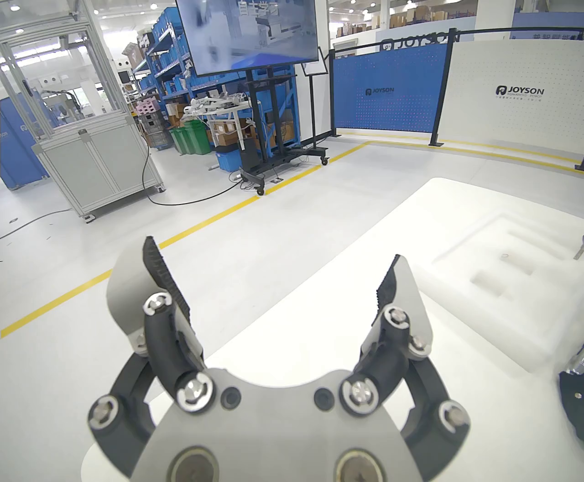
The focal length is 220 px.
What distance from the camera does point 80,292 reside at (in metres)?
1.442

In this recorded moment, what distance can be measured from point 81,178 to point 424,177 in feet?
11.249

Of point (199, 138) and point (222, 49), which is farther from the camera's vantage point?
point (199, 138)

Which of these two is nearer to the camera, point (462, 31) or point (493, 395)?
point (493, 395)

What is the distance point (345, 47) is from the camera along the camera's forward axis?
308.9 cm

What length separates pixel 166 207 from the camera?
91.04 inches

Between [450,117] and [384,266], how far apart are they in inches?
122.28

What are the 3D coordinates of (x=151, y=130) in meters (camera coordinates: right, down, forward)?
(-2.858, -2.553, 4.716)

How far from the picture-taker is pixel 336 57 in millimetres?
3052

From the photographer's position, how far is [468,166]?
208.2 centimetres

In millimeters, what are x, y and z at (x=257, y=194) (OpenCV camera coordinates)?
(-231, -526, 2246)

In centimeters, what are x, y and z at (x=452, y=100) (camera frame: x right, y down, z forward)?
(196.5, -164.5, 232.2)

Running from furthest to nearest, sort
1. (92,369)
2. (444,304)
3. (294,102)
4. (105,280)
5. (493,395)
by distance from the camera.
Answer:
(294,102)
(105,280)
(92,369)
(444,304)
(493,395)

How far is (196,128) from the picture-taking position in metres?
3.834

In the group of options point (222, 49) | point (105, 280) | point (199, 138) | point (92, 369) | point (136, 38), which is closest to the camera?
point (92, 369)

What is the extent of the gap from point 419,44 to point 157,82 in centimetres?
486.4

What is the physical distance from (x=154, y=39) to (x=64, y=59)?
155.6 centimetres

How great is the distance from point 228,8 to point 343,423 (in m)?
2.587

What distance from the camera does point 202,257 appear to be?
5.067 ft

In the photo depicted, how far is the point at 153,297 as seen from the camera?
0.079 m

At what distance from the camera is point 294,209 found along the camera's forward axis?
1.893 metres

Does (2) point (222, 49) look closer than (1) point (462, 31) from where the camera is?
Yes

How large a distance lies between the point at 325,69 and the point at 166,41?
309.4 cm
